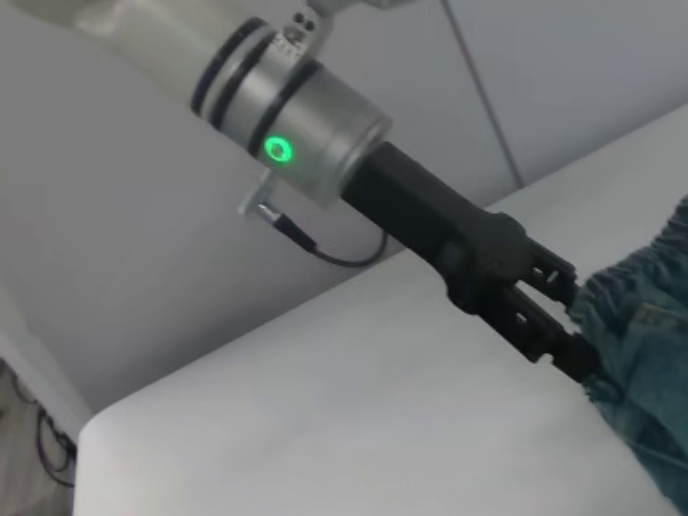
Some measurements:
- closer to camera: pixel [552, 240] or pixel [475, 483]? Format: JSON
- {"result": "pixel [475, 483]"}
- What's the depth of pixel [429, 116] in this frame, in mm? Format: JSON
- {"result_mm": 820}
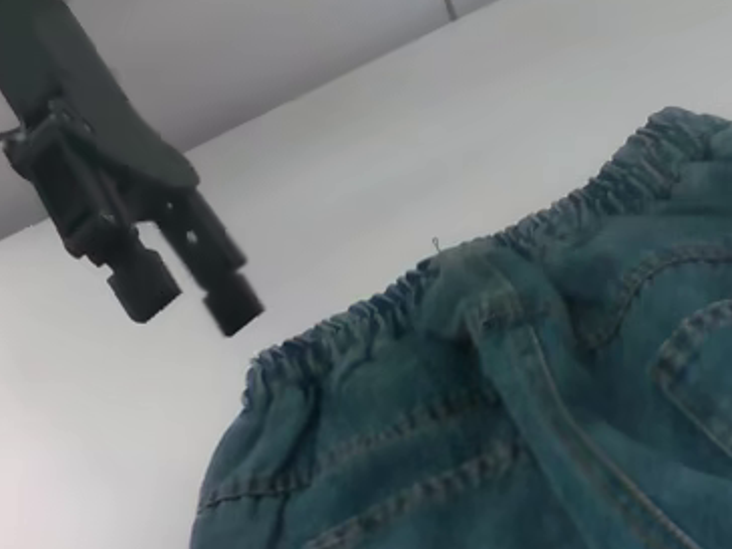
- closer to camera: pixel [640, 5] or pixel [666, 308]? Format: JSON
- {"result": "pixel [666, 308]"}
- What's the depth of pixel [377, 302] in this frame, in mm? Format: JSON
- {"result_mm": 521}
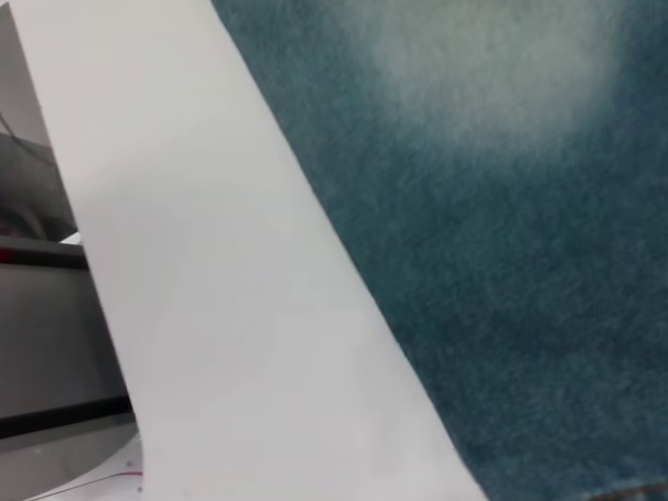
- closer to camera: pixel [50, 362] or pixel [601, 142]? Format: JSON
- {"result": "pixel [601, 142]"}
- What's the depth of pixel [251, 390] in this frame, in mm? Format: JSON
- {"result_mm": 235}
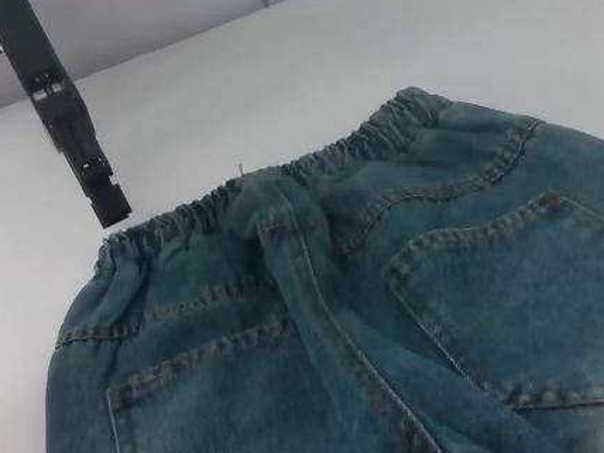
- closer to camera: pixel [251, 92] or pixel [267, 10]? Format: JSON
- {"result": "pixel [251, 92]"}
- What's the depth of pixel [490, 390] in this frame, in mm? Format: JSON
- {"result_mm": 365}
